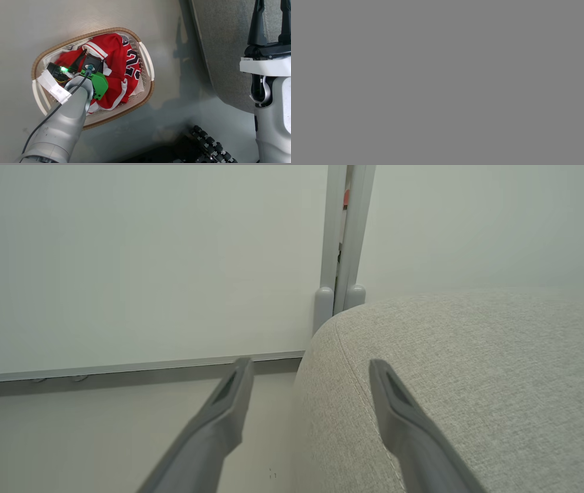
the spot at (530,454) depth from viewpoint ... 14 cm
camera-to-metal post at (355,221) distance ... 56 cm
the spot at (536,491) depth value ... 13 cm
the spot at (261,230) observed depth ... 55 cm
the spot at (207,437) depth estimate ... 7 cm
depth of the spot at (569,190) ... 57 cm
